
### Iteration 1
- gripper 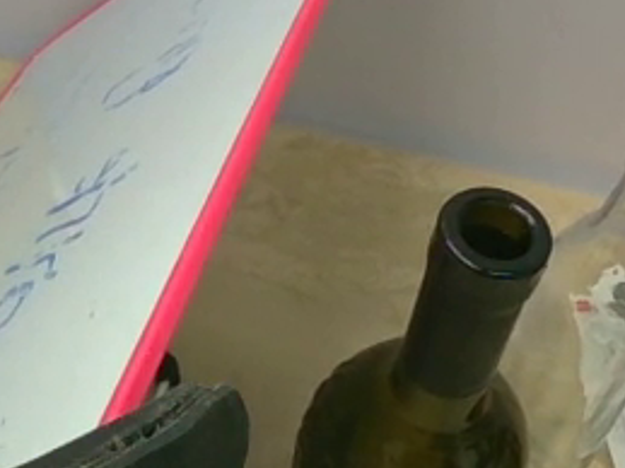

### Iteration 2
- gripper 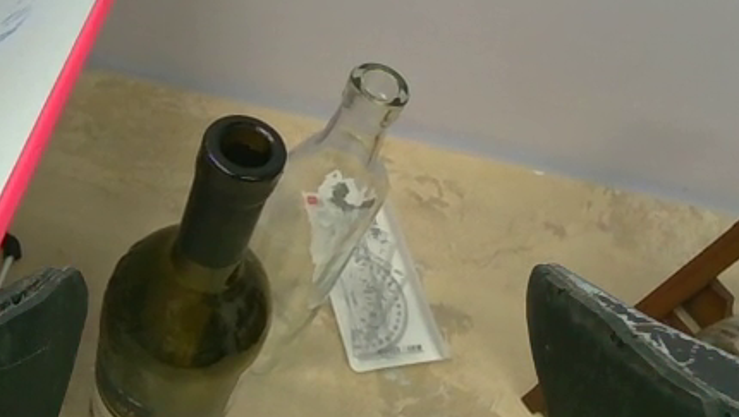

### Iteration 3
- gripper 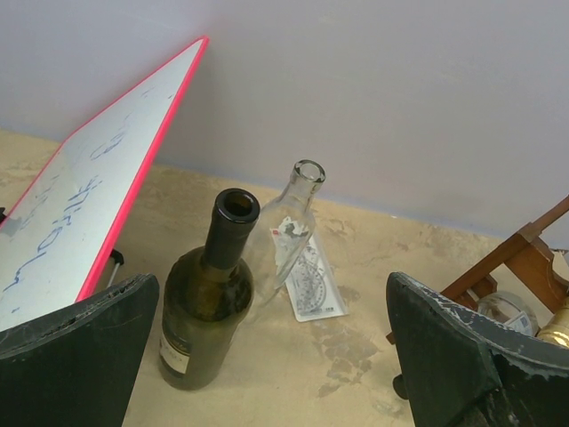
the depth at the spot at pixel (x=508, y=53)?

480mm

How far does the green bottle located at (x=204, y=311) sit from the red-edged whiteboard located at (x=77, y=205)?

141mm

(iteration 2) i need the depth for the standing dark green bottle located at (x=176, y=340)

307mm

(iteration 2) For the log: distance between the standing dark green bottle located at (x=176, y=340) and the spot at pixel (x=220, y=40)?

361mm

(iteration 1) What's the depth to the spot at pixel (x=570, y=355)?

385mm

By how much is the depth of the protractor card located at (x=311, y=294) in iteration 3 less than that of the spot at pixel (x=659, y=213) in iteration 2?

209mm

